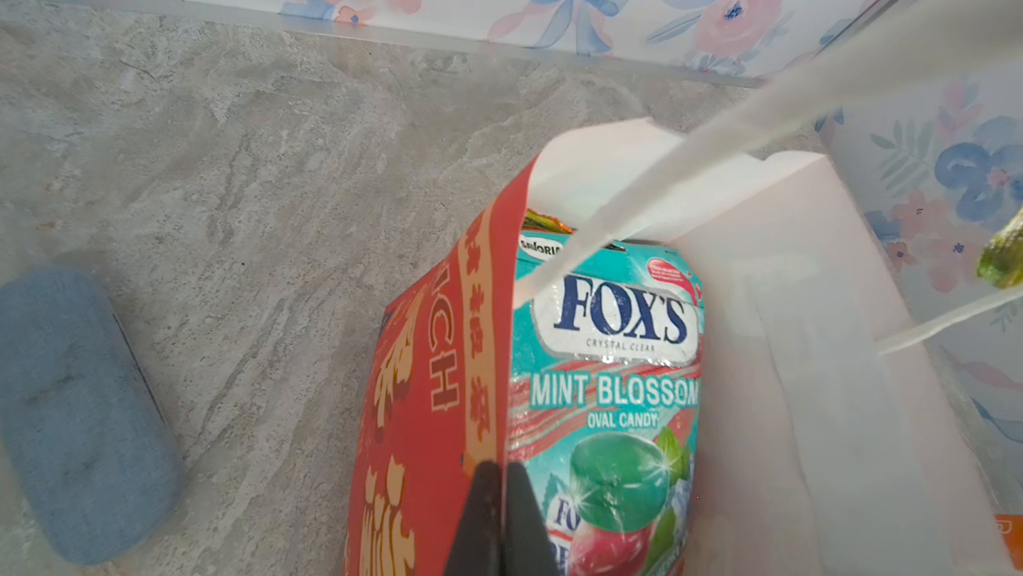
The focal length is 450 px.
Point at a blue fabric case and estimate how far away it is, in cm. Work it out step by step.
Pixel: (86, 435)
Edges: (13, 282), (135, 543)
Apparent size = √((135 - 13)² + (543 - 282)²) = 288 px
Real size ≈ 15.7 cm
Distance from the camera = focal length × real size / apparent size = 450 × 15.7 / 288 = 24.5 cm
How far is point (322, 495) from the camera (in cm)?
29.4
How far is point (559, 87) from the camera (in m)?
0.560
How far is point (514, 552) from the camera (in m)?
0.068
